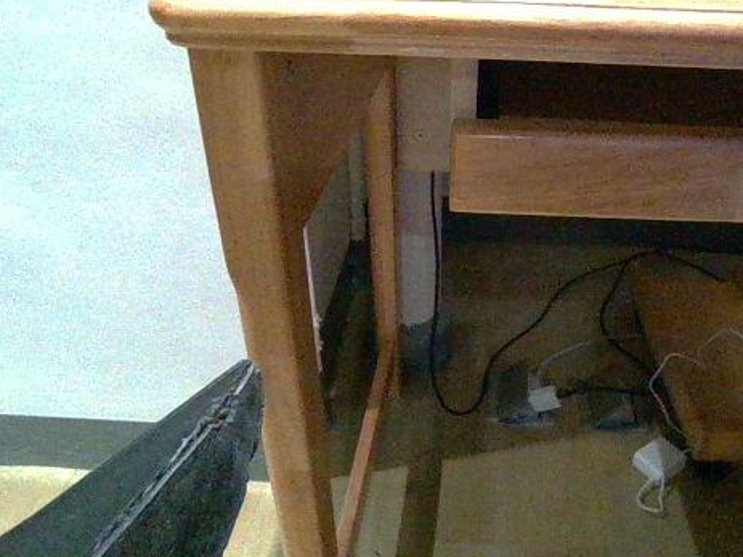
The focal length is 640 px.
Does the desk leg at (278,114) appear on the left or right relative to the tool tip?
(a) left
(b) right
(a) left
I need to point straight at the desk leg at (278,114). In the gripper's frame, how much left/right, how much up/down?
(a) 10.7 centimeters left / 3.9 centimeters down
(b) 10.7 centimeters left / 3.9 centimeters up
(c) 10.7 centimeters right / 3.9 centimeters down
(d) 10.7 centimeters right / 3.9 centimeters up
(a) 10.7 centimeters left / 3.9 centimeters down
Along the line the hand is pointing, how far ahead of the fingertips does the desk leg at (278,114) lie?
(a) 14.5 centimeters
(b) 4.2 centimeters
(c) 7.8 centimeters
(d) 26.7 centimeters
(d) 26.7 centimeters
